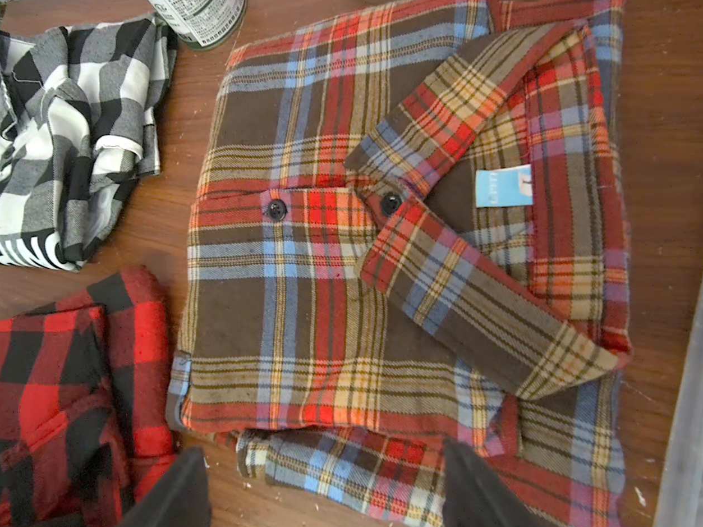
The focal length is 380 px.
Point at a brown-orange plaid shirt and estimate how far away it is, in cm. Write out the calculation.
Pixel: (339, 264)
Opposite edges: (188, 272), (627, 285)
Apparent size = √((627 - 188)² + (285 - 272)²) = 439 px
True size ≈ 24.4 cm
Depth = focal length × true size / apparent size = 380 × 24.4 / 439 = 21.1 cm
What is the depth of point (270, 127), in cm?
27.8
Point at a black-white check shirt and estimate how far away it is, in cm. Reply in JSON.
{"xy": [7, 148], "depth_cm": 40.4}
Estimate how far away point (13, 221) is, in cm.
33.4
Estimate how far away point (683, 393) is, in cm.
18.1
